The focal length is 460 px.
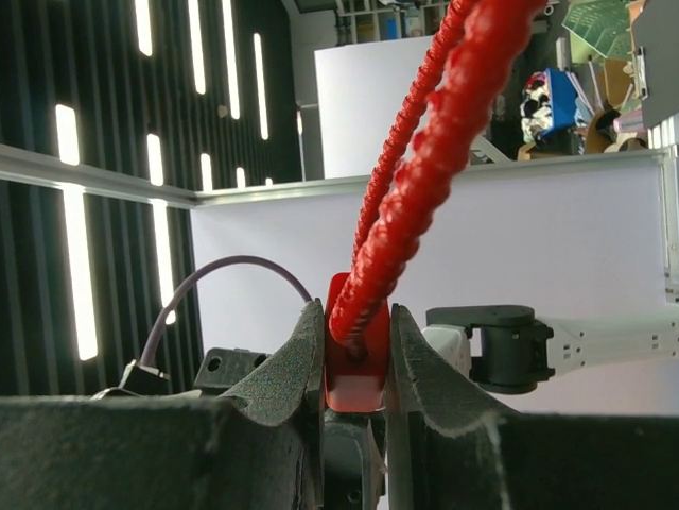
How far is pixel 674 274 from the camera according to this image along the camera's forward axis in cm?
80.4

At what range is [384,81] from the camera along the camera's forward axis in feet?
12.217

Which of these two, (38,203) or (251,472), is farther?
(38,203)

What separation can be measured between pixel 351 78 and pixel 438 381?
3.971 m

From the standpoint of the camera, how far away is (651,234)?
82.9cm

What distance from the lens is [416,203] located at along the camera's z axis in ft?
0.232

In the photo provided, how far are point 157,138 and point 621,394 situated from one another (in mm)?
2976

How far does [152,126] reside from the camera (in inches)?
119.27

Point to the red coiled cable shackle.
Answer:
(417, 143)

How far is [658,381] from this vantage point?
2.749 ft

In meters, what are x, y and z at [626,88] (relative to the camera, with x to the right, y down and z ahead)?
(1.400, -0.812, 2.145)

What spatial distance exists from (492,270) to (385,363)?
81.9 centimetres

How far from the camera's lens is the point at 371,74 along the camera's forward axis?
3744mm

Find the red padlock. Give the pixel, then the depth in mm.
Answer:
[352, 380], 111 mm

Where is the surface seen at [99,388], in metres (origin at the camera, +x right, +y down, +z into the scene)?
(-1.180, 0.656, 2.308)

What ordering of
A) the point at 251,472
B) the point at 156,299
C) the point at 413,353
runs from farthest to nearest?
the point at 156,299 → the point at 413,353 → the point at 251,472

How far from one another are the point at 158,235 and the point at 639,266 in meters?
2.690

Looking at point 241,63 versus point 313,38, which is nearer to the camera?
point 241,63

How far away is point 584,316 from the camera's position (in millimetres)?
857
